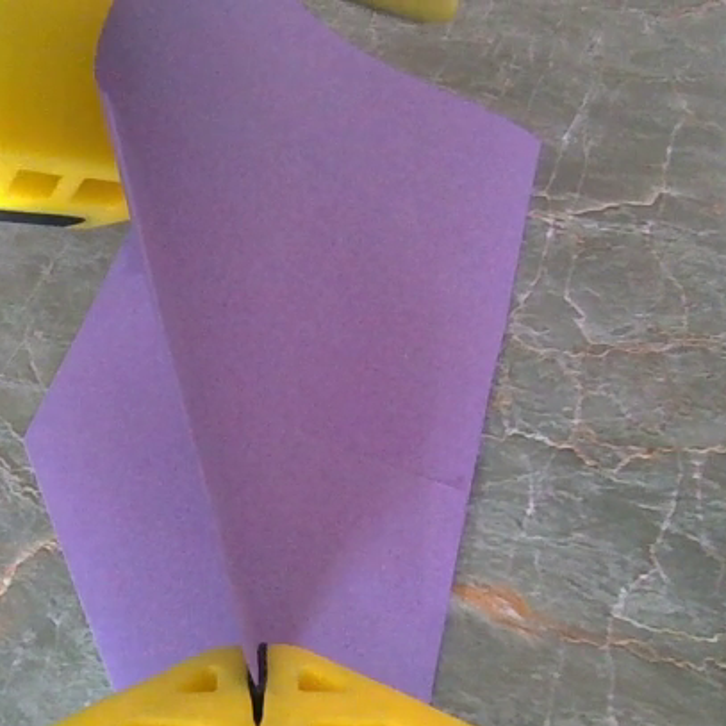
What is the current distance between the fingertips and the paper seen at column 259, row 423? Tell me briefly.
The fingertips are 5.1 cm from the paper seen at column 259, row 423.

